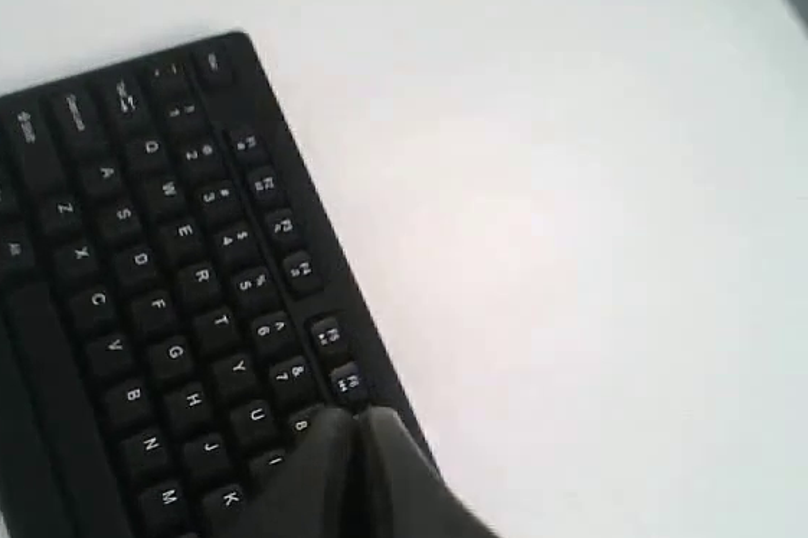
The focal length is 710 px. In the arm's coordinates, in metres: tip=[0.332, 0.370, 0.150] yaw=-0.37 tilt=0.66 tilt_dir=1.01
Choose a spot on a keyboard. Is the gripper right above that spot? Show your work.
Keyboard: pixel (156, 314)
Spot straight below the gripper: (279, 504)
Offset right in the picture ≈ -0.049 m
Offset up in the picture ≈ 0.065 m
Picture right, in the arm's axes = (cos(yaw), sin(yaw)) = (cos(-0.37), sin(-0.37)) = (0.932, -0.362)
Picture up, in the arm's axes = (-sin(yaw), cos(yaw)) = (0.362, 0.932)
Move = offset right * picture right + offset up * picture up = -0.049 * (0.932, -0.362) + 0.065 * (0.362, 0.932) = (-0.022, 0.078) m
New position = tip + move = (0.332, 0.370) + (-0.022, 0.078) = (0.310, 0.448) m
Length of the move = sqrt((-0.022)^2 + 0.078^2) = 0.081 m
Lined up (within 0.02 m)? 0.081 >= 0.02, so no
